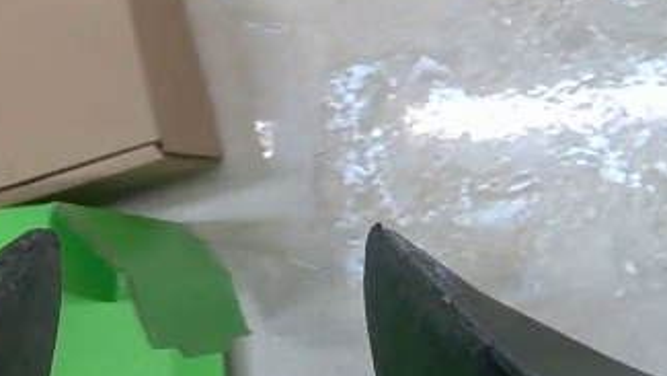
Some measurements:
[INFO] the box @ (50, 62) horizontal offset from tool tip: left by 52 millimeters
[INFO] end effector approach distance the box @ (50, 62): 106 millimeters
